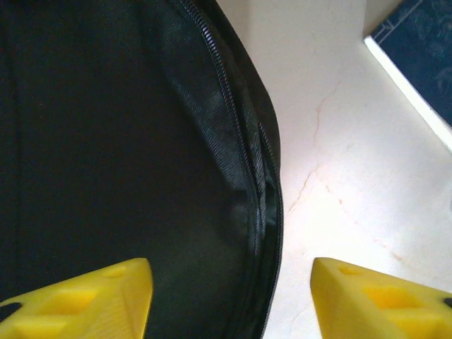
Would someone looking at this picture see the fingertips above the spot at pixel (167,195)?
No

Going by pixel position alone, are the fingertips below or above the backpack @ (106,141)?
Below

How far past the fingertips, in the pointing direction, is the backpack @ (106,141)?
4.2 in

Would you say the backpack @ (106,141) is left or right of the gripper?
Left

